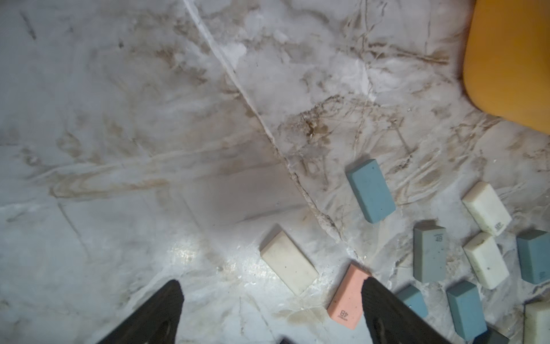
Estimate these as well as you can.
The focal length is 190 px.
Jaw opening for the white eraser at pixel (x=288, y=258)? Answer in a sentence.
The span of the white eraser at pixel (x=288, y=258) from edge to edge is 1.0 in.

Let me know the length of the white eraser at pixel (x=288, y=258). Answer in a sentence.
The length of the white eraser at pixel (x=288, y=258) is about 2.0 in.

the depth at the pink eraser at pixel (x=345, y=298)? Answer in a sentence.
From where the picture was taken, the pink eraser at pixel (x=345, y=298) is about 6.3 in away.

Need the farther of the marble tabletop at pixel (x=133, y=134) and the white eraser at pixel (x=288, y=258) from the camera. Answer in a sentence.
Of the two, the marble tabletop and the white eraser at pixel (x=288, y=258), the farther is the white eraser.

